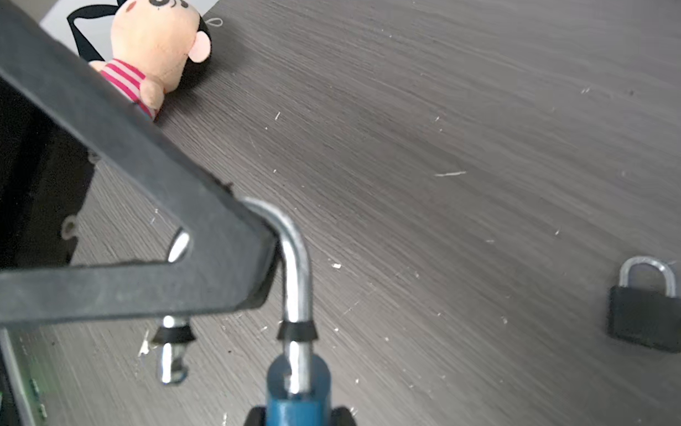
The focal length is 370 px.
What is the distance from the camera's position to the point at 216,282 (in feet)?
0.218

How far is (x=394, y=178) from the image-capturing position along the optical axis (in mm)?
327

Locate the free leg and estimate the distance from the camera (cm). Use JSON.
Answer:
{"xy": [171, 357], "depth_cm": 6.8}

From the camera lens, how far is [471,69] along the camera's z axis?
365 millimetres

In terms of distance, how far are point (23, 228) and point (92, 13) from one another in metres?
0.549

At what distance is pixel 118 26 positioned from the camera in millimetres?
392

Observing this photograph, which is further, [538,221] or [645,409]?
[538,221]

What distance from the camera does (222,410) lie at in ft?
0.877

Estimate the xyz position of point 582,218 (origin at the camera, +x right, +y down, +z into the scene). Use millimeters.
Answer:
(166, 4, 280)

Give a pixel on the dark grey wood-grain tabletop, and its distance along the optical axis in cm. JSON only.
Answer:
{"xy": [509, 77], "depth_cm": 35.0}

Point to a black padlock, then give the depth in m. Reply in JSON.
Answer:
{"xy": [647, 318], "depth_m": 0.236}

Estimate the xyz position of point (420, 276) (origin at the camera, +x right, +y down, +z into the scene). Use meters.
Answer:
(0.057, 0.045, 0.283)

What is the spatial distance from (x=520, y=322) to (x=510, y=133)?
0.480ft

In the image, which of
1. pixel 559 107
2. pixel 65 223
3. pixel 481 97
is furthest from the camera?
pixel 481 97

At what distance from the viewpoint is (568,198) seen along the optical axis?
28.8 cm

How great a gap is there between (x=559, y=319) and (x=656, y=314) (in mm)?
47

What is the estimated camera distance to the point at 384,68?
0.391m

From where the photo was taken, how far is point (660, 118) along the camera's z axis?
303 mm

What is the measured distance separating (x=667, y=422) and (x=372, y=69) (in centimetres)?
33.2
